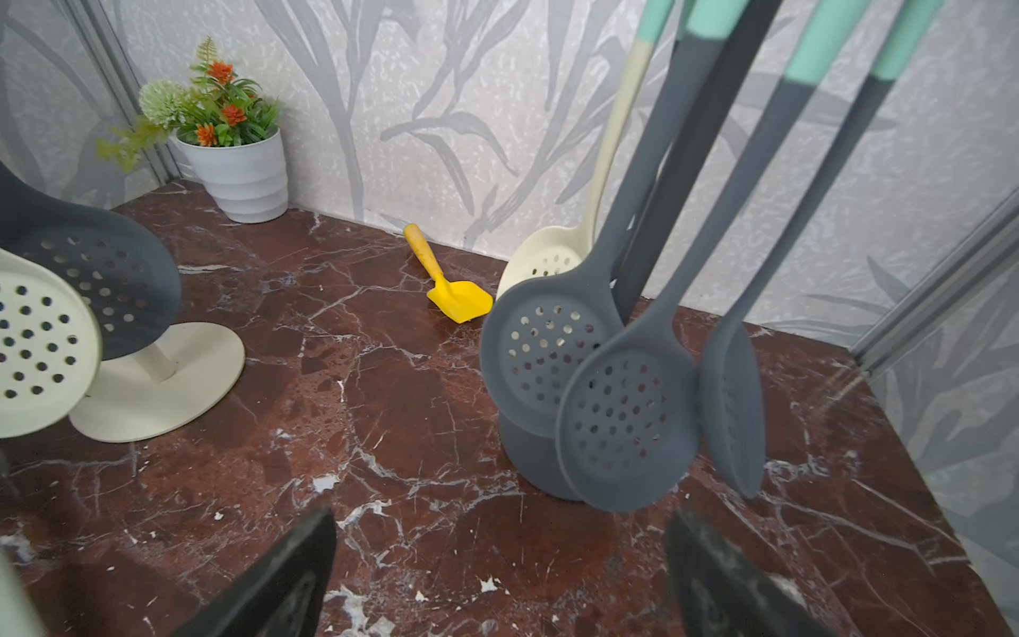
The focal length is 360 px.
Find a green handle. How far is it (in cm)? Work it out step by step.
Location: (844, 20)
Edge pixels: (807, 26), (841, 47)
Apparent size = √((841 - 807)² + (47 - 26)²) = 40 px
Real size ≈ 1.3 cm
Distance from the camera = focal length · real size / apparent size = 360 · 1.3 / 40 = 11.7 cm
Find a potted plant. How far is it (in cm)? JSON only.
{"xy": [214, 115], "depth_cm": 47.8}
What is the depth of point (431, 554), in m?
0.280
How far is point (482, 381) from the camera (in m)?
0.399
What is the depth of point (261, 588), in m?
0.068
